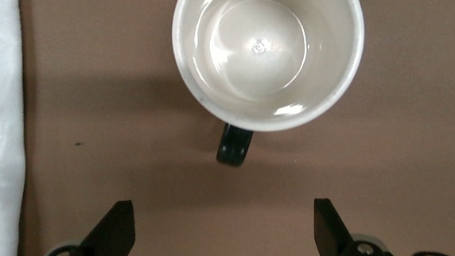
What's the horizontal offset of the cloth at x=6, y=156 from the tool tip in this view? Use a full sentence.

Measured sideways from the fingers, the position of the cloth is 17.0 cm left.

From the wrist camera, does the cup show up left or right of the gripper? Use a full sentence.

To bring the tool in line with the cup, nudge it right.

Along the viewing direction, how far away is the cup? Tell me briefly.

Measured from the camera, the cup is 23.1 cm away.

Tell me whether the jaws would still fall short of the cloth once pushed 10 cm along their axis. Write 1 for yes and 0 for no.

0

What is the up/down distance the TCP must travel in the tool frame to align with the cup? Use a full sentence.

Viewed through the wrist-mounted camera, the cup is displaced vertically from the gripper's boresight by 10.1 cm up.

